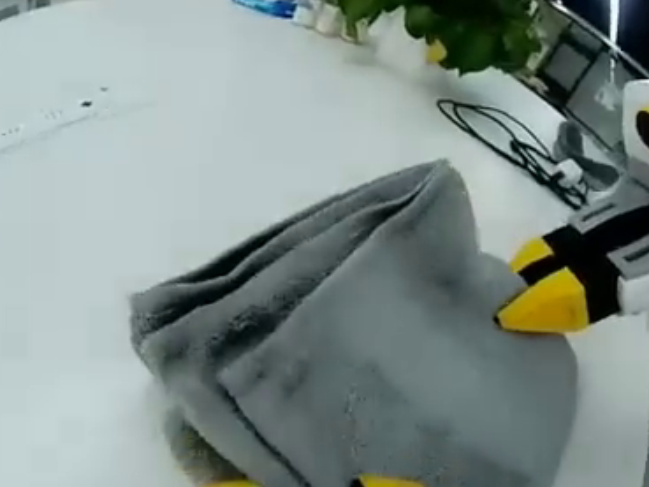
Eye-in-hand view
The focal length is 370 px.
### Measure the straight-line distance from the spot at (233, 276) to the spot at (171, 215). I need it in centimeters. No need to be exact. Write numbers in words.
Eleven centimetres.

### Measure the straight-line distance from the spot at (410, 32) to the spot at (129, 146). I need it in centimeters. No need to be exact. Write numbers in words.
Forty-five centimetres.

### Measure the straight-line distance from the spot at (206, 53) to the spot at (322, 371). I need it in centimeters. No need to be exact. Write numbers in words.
Forty-five centimetres.

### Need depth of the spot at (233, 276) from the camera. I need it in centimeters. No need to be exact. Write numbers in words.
Fourteen centimetres.

